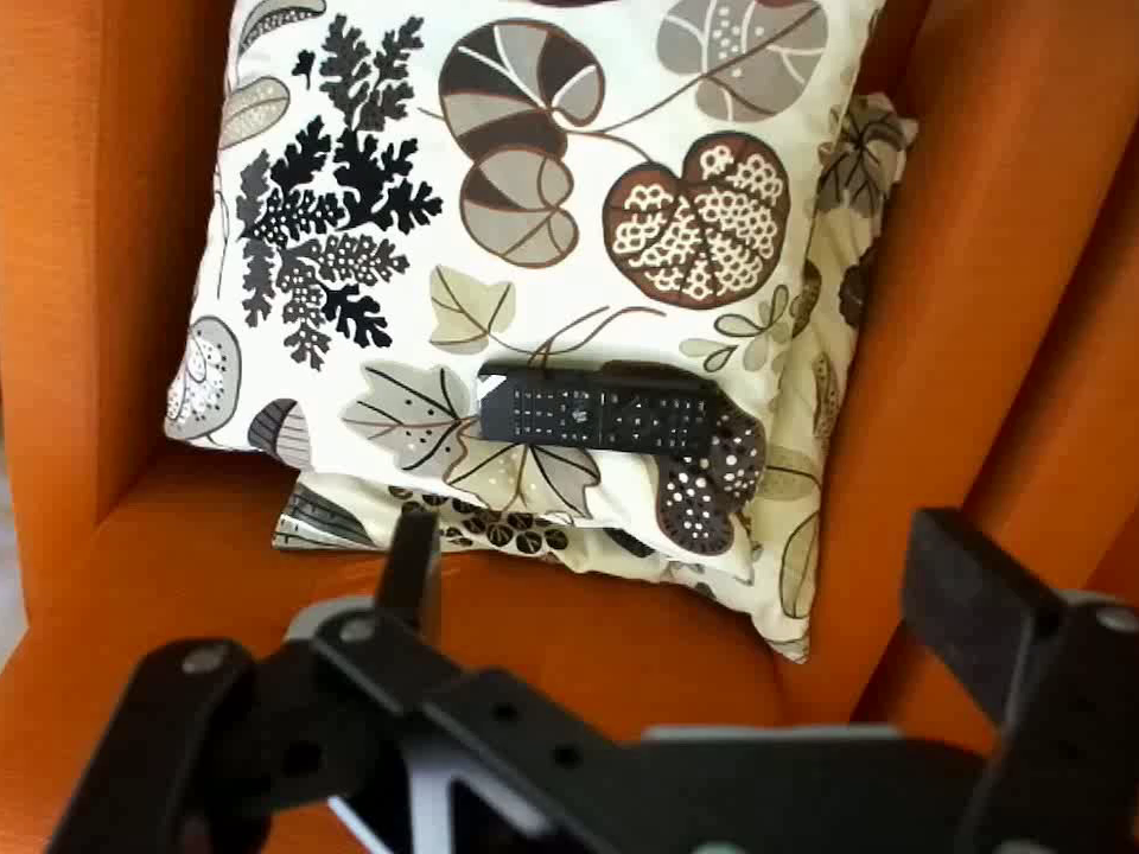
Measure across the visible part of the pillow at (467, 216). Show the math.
Actual size ≈ 43.0 cm
Opposite edges: (218, 163), (817, 291)
Apparent size = √((817 − 218)² + (291 − 163)²) = 613 px
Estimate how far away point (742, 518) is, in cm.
60.3
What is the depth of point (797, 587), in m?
0.646
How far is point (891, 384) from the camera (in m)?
0.610
